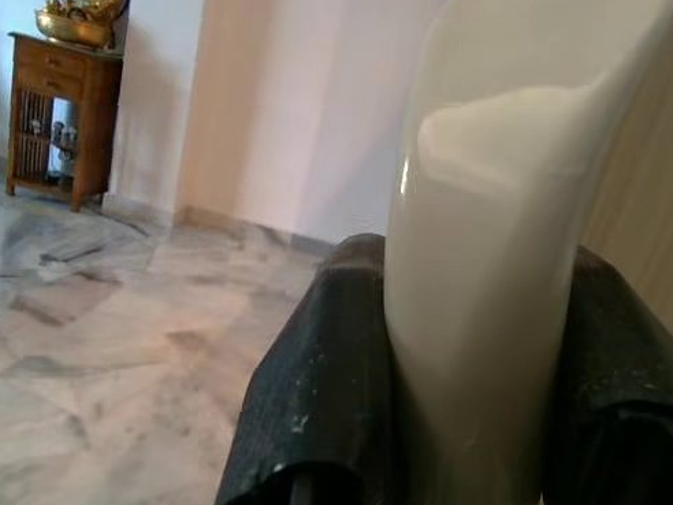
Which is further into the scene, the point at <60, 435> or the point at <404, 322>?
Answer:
The point at <60, 435>.
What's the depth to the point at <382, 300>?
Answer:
Around 6.6 centimeters.
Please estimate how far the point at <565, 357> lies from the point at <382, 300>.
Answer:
Around 2.2 centimeters.
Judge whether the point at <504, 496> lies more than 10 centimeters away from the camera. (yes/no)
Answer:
No.
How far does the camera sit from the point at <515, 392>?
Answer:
Around 6.1 centimeters.
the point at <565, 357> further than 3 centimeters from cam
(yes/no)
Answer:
Yes.
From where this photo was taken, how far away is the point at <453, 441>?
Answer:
Around 6.3 centimeters.
